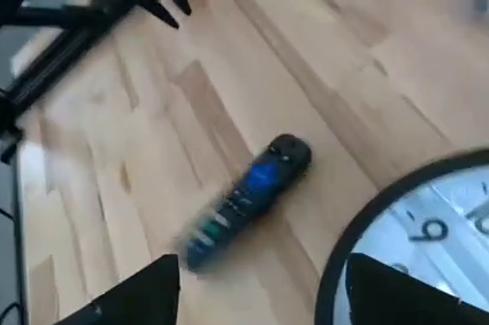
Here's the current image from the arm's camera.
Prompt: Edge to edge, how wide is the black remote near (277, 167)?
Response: I'd say 3.2cm.

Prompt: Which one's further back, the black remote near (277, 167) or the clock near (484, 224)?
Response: Looks like the black remote.

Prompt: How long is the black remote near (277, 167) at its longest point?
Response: Estimated 14.0cm.

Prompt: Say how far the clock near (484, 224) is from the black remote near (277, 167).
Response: About 14.6cm, straight-line.

